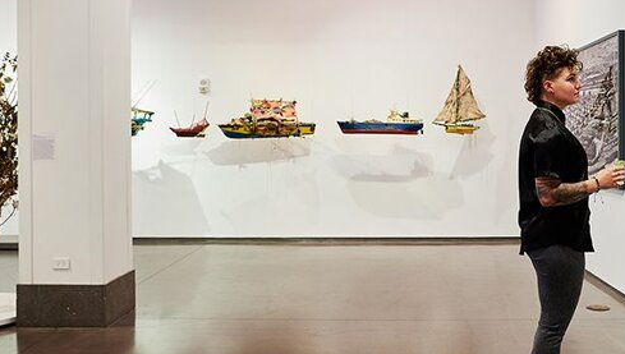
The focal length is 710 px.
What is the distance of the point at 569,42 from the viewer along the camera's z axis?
716 centimetres

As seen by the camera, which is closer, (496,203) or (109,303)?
(109,303)

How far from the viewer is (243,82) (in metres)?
9.32

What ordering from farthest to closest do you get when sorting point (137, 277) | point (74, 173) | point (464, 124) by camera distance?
point (464, 124) → point (137, 277) → point (74, 173)

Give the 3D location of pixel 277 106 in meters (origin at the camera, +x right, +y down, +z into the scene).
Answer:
(-0.41, -0.86, 8.80)

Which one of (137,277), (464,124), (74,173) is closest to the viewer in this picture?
(74,173)

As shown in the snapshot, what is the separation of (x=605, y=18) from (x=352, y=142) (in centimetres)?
393

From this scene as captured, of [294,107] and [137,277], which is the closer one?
[137,277]

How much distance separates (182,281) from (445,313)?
2632 mm

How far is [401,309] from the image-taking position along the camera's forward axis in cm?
538

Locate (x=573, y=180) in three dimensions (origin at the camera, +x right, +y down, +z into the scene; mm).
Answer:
(1089, 16, 2875)

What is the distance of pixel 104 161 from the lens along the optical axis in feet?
16.5

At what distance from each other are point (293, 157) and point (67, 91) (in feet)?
14.7

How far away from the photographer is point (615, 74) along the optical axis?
5.58 metres

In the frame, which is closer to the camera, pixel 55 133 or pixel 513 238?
pixel 55 133

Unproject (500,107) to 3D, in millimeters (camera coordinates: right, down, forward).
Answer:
(2432, -894, 8993)

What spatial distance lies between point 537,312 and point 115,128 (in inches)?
133

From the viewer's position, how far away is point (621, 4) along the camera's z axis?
18.0 ft

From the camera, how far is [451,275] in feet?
22.2

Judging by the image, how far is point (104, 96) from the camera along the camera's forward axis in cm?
501

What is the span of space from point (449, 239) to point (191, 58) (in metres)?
4.09

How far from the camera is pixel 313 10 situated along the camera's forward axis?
30.3 feet

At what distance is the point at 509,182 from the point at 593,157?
282cm
